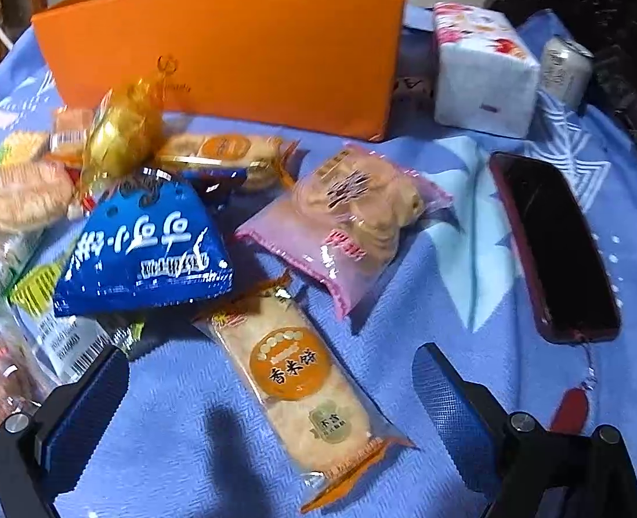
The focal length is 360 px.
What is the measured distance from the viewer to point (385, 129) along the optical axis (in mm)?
254

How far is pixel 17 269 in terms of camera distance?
0.562 feet

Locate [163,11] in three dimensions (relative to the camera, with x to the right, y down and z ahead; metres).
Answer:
(-0.105, -0.178, 0.195)

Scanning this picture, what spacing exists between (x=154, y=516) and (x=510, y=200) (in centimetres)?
28.4

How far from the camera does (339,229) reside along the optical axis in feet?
0.56

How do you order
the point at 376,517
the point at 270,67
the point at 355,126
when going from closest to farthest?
the point at 376,517 < the point at 270,67 < the point at 355,126

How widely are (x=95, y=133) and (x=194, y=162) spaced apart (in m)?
0.07

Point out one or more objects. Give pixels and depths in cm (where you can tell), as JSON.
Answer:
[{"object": "can", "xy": [566, 67]}, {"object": "orange rice-cracker packet", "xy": [299, 386], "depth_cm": 13.7}, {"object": "dark phone", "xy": [554, 247], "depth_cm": 20.8}, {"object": "blue bag", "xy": [148, 252], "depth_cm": 14.7}, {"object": "pink packet", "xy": [351, 212], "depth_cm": 18.1}, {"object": "tissue pack", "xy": [485, 67], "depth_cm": 23.0}]

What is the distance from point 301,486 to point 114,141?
0.21 meters

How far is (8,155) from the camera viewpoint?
21.2cm

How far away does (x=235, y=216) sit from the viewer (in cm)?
21.5

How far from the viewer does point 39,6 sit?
0.34 meters

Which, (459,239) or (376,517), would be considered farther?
(459,239)

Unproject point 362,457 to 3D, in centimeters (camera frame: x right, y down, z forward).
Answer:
(1.9, 7.7, 12.3)

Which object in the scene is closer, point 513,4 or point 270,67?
point 270,67

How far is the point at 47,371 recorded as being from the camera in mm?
135

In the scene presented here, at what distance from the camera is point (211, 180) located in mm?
188
